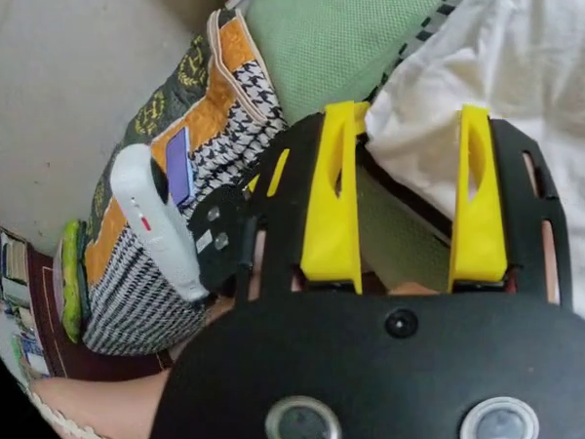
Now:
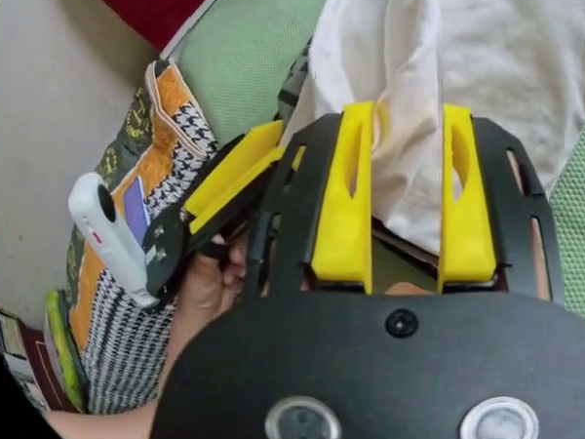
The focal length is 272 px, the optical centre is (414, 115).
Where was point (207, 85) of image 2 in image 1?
[276, 44]
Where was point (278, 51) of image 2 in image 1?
[362, 20]
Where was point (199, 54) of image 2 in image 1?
[270, 9]
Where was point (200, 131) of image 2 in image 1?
[263, 93]
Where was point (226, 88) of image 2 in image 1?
[299, 51]
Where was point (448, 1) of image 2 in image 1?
out of view
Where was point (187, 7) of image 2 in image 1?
out of view
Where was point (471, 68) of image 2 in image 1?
out of view
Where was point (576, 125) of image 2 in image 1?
out of view
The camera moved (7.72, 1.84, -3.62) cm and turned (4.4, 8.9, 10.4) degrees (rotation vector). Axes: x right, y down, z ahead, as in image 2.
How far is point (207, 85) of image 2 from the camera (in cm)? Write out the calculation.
Same point in image 1: (276, 44)
Lens distortion: too large to triangulate
Depth ~ 46.6 cm
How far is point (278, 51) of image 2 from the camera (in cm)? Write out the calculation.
Same point in image 1: (362, 20)
Lens distortion: too large to triangulate
Depth ~ 46.5 cm
